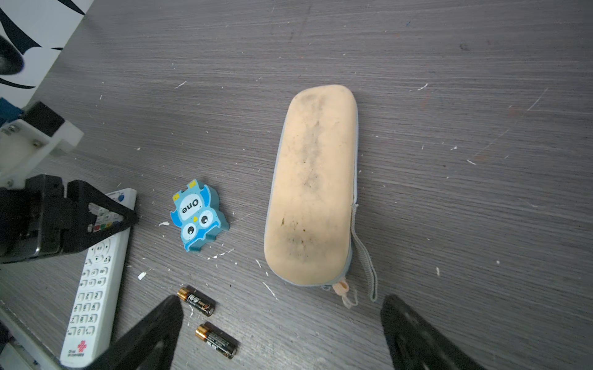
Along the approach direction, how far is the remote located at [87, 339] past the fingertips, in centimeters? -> 6.8 cm.
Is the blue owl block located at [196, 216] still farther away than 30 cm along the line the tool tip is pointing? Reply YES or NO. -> NO.
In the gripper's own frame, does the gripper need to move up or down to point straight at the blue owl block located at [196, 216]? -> Down.
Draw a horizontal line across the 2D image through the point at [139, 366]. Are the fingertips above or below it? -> Above.
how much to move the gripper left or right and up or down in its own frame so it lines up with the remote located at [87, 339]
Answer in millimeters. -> 206 mm to the left, 148 mm down.
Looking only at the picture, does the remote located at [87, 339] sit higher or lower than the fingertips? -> Lower.
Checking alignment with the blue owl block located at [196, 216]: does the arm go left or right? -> Left.
